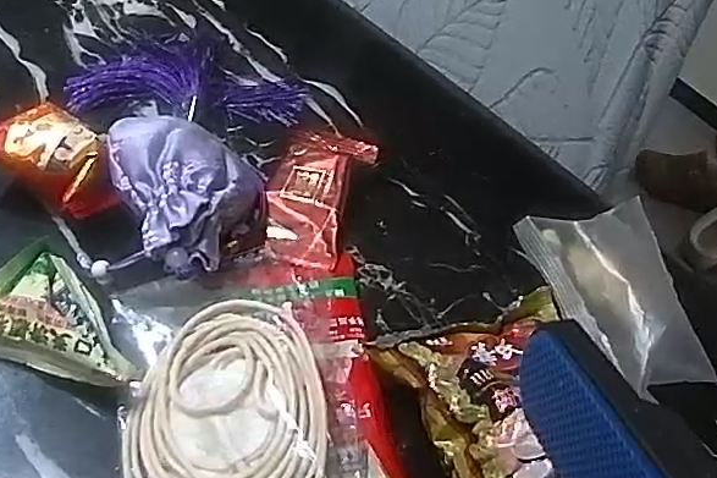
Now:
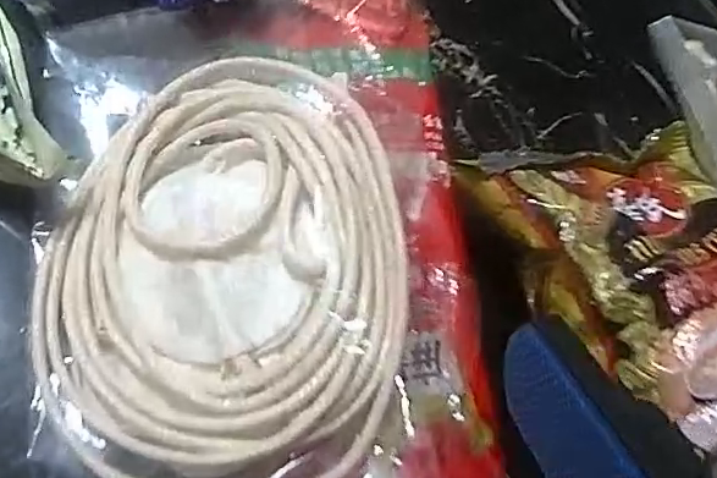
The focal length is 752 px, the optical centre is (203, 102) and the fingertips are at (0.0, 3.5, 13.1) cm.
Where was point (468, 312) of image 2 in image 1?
[382, 428]
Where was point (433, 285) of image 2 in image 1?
[356, 416]
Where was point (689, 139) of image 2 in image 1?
[552, 297]
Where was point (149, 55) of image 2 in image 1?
[174, 304]
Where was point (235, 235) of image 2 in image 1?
[231, 399]
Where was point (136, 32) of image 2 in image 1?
[165, 291]
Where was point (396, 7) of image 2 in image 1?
[330, 251]
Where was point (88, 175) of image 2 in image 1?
[147, 378]
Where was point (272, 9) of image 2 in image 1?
[246, 268]
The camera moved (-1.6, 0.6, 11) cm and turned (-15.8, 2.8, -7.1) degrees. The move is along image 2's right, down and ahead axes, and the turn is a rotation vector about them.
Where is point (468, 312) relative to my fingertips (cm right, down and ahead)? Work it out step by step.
Same point in image 1: (382, 428)
Lens distortion: large, but it has little effect on this depth
With the camera's turn undone = (382, 428) rotated by (15.8, -2.8, 7.1) degrees = (306, 217)
Shift in x = 306 − 468 = -162 px
Pixels from centre = 306 − 203 = 103 px
Depth = (focal length × move right − pixels from centre × move ahead) / shift = (752 × (-1.6) − 103 × 11) / (-162) = (-1203.2 − 1133) / (-162) = -2336.2 / (-162) = 14.4 cm
Right of the camera ≈ 5.5 cm
Down from the camera ≈ 4.3 cm
From the fingertips = (right, down, depth) − fingertips = (5.5, 4.3, 14.4) − (0.0, 3.5, 13.1) = (5.5, 0.8, 1.3) cm
Is that point where the fingertips would close? no
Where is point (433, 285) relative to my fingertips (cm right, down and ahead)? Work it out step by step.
Same point in image 1: (356, 416)
Lens distortion: large, but it has little effect on this depth
With the camera's turn undone = (356, 416) rotated by (15.8, -2.8, 7.1) degrees = (284, 204)
Shift in x = 284 − 433 = -149 px
Pixels from centre = 284 − 203 = 81 px
Depth = (focal length × move right − pixels from centre × move ahead) / shift = (752 × (-1.6) − 81 × 11) / (-149) = (-1203.2 − 891) / (-149) = -2094.2 / (-149) = 14.1 cm
Right of the camera ≈ 4.5 cm
Down from the camera ≈ 3.6 cm
From the fingertips = (right, down, depth) − fingertips = (4.5, 3.6, 14.1) − (0.0, 3.5, 13.1) = (4.5, 0.1, 1.0) cm
Is that point where the fingertips would close? maybe
